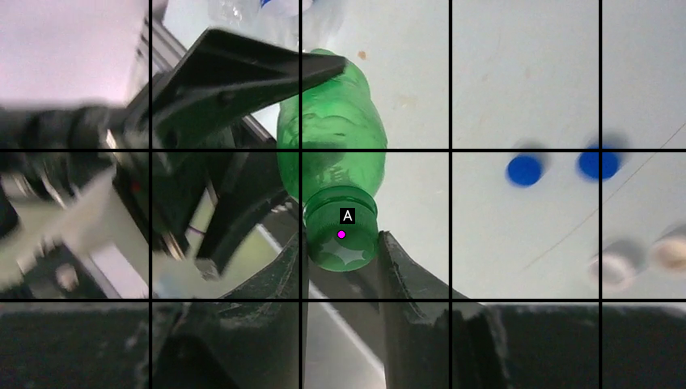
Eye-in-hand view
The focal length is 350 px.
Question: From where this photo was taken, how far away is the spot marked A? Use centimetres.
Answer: 13.1

